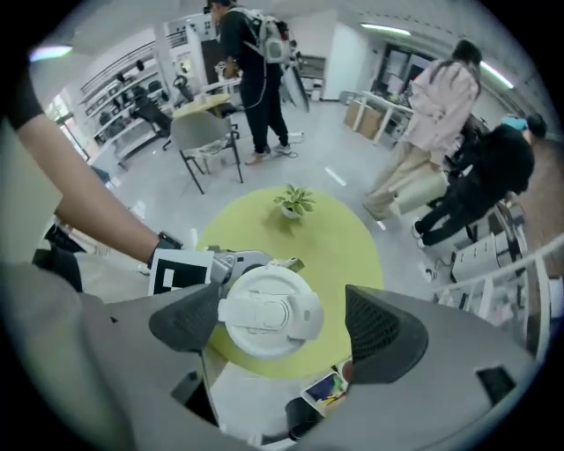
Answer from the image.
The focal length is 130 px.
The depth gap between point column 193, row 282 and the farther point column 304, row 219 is 24.8 cm.
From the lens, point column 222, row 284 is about 14.6 cm away.
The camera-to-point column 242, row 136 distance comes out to 184.1 cm.
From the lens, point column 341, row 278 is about 29.3 cm away.
